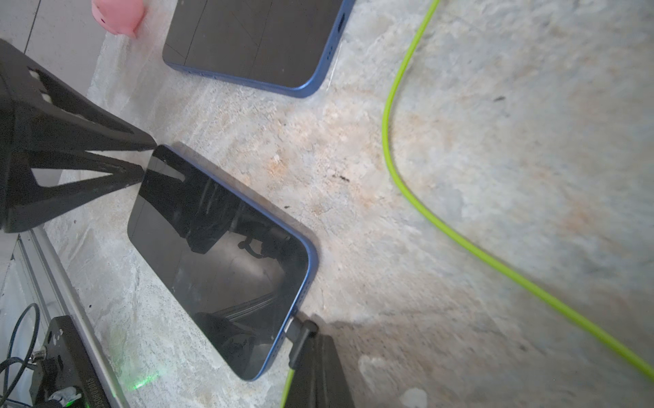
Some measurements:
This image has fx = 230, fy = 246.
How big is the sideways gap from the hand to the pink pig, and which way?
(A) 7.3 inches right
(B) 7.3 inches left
B
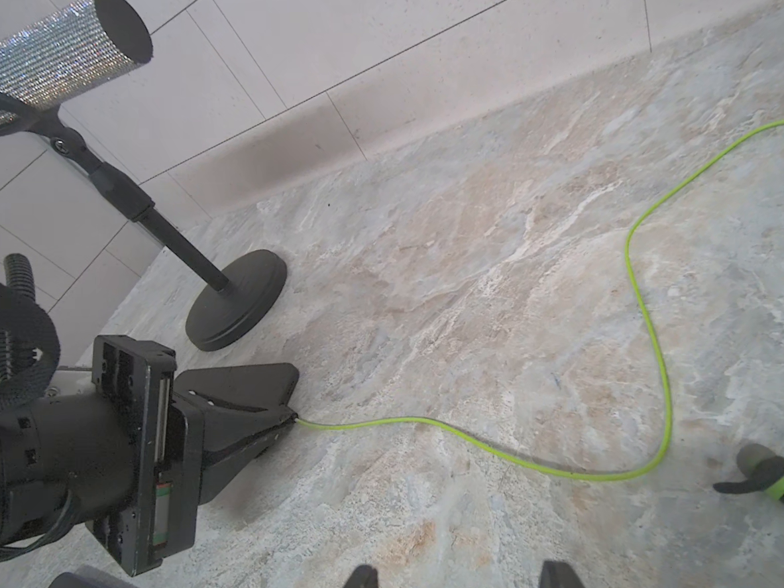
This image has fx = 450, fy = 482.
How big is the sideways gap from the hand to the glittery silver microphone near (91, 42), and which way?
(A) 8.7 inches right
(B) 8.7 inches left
B
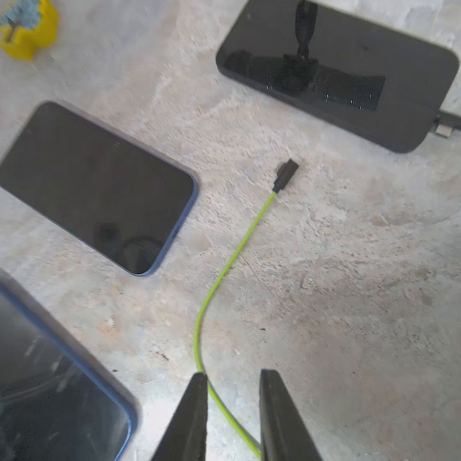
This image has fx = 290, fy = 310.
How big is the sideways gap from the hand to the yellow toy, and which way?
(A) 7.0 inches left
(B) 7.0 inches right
A
